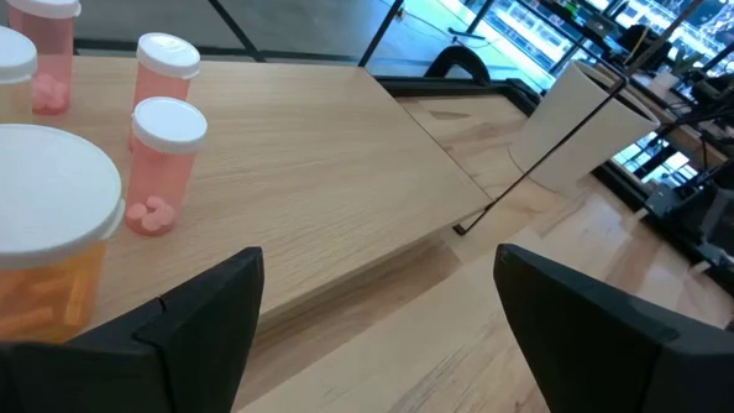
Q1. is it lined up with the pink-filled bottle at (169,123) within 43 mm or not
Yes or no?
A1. No.

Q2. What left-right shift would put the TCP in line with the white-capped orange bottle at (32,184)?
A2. Looks like 86 mm left.

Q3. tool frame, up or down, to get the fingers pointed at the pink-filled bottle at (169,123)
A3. The gripper should go up.

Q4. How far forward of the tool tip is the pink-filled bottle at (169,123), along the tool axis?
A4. I'd say 52 mm.

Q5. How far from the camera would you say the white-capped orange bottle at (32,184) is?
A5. It's about 97 mm away.

